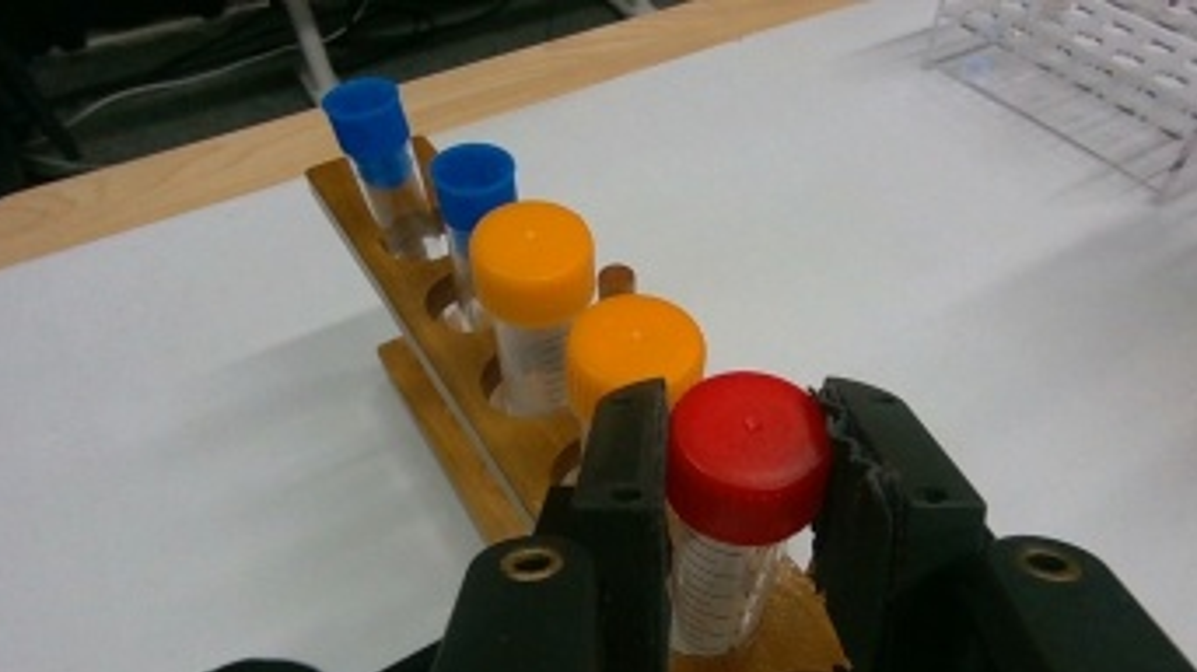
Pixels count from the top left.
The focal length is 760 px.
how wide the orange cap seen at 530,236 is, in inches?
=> My estimate is 0.8 inches.
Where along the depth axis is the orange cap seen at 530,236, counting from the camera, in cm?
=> Its depth is about 12.9 centimetres.
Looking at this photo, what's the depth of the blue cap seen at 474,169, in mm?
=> Maybe 150 millimetres.
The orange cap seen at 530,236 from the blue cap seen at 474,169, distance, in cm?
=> Around 3.2 centimetres.
